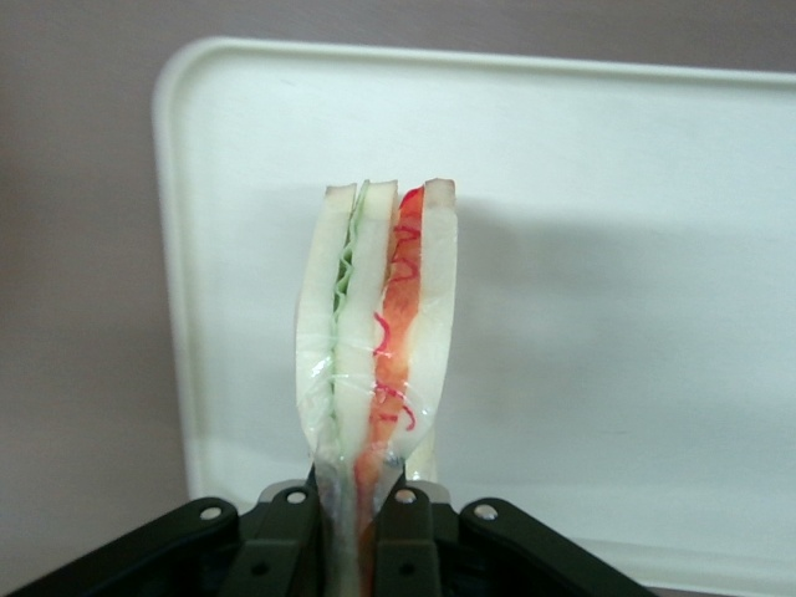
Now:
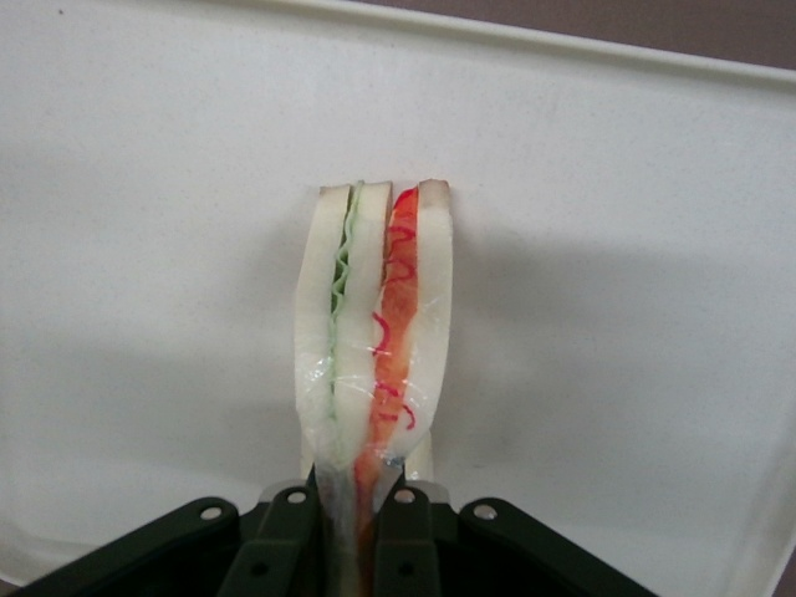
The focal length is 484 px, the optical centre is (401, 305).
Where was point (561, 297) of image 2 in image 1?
[695, 284]
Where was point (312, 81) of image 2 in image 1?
[487, 118]
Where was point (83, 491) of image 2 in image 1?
[284, 462]
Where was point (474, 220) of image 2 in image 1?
[621, 224]
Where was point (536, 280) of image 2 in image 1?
[674, 270]
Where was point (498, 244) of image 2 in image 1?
[641, 242]
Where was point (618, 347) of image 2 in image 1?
[746, 323]
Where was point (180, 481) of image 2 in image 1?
hidden
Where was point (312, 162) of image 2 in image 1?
[485, 184]
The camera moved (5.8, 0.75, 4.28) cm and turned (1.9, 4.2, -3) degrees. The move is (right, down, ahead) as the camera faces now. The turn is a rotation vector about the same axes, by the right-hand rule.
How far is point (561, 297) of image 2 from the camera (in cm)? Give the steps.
Match in image 1: (695, 284)
Lens distortion: small
Corrected for the turn = (695, 284) rotated by (-1.9, -4.2, 3) degrees = (649, 314)
Shift in x = 649 − 561 = 88 px
Pixels from centre = 649 − 401 = 248 px
Depth = (focal length × move right − pixels from centre × move ahead) / shift = (484 × 5.8 − 248 × 4.28) / 88 = (2807.2 − 1061.44) / 88 = 1745.76 / 88 = 19.8 cm
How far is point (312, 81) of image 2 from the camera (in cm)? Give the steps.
Match in image 1: (487, 118)
Lens distortion: small
Corrected for the turn = (487, 118) rotated by (-1.9, -4.2, 3) degrees = (459, 142)
Shift in x = 459 − 312 = 147 px
Pixels from centre = 459 − 401 = 58 px
Depth = (focal length × move right − pixels from centre × move ahead) / shift = (484 × 5.8 − 58 × 4.28) / 147 = (2807.2 − 248.24) / 147 = 2558.96 / 147 = 17.4 cm
